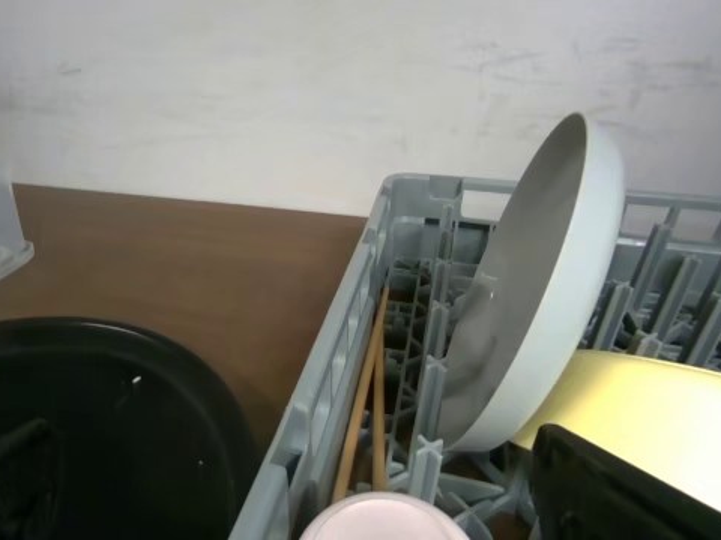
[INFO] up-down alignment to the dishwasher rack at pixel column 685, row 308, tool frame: 4 inches down
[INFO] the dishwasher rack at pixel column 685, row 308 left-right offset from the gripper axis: 12 inches to the right
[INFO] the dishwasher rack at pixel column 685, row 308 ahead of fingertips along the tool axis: 10 inches
